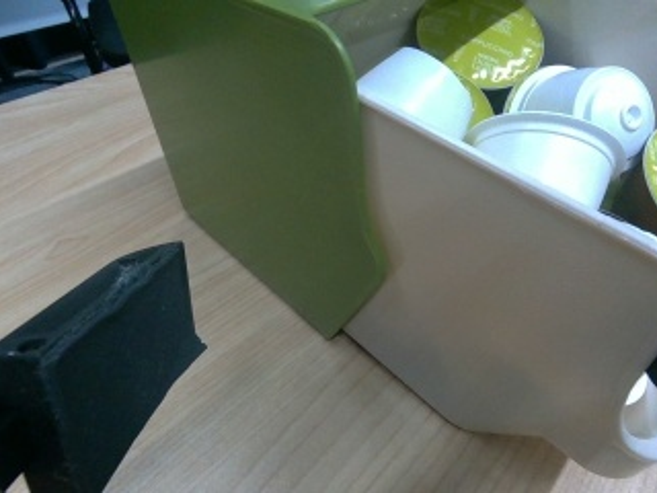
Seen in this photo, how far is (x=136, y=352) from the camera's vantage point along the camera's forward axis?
0.243ft

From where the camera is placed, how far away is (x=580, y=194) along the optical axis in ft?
0.391

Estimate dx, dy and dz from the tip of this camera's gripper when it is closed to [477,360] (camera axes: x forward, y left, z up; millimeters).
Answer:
(1, -19, -22)

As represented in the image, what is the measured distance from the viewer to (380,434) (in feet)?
0.530

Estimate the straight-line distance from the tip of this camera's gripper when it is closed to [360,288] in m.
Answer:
0.034

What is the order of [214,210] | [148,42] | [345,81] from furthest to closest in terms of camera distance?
[214,210] > [148,42] > [345,81]

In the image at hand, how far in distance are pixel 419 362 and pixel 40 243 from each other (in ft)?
0.681

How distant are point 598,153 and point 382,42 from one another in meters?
0.094

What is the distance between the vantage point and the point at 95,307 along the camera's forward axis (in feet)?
0.221

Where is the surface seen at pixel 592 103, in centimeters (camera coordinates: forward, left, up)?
(14.7, -9.2, 5.0)

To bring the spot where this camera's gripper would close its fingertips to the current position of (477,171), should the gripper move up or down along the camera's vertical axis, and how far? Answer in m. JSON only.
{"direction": "up", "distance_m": 0.021}

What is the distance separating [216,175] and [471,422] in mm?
136

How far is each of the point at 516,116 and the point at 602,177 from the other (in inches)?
1.24

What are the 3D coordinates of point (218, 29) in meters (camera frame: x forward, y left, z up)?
(0.129, 0.031, 0.062)

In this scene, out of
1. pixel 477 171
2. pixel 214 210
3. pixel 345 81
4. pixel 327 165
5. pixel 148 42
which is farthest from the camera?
pixel 214 210

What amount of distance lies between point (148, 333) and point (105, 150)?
267 mm

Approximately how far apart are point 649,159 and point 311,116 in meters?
0.118

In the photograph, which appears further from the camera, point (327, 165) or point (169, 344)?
point (327, 165)

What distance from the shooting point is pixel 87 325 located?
0.210ft

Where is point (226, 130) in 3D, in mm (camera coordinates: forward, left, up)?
(159, 35, 40)

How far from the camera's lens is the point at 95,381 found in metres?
0.065

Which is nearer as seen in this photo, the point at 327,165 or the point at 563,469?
the point at 327,165

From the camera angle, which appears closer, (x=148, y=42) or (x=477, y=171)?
(x=477, y=171)

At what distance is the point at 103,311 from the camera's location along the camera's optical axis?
6.7cm

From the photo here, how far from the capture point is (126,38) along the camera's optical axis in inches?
7.40

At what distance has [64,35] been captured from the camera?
174.3cm

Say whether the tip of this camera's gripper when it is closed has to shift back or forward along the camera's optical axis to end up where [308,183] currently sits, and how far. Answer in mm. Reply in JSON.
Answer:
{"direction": "forward", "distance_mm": 22}
